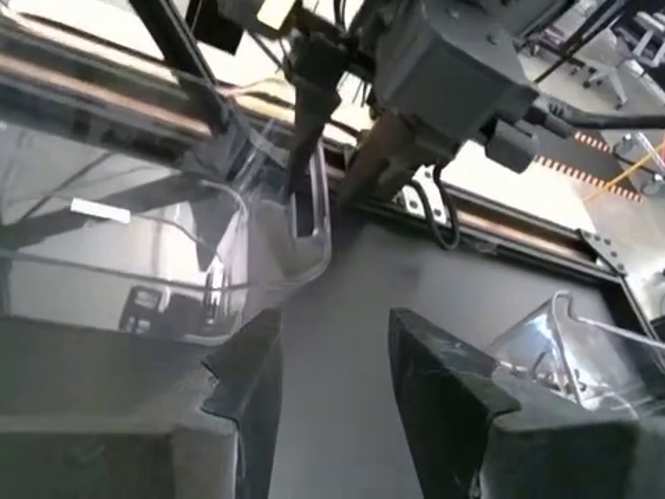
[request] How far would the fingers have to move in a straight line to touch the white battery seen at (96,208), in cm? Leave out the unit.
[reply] 27
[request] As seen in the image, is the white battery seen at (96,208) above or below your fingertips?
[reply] above
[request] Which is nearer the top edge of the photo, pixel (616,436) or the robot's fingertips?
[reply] the robot's fingertips
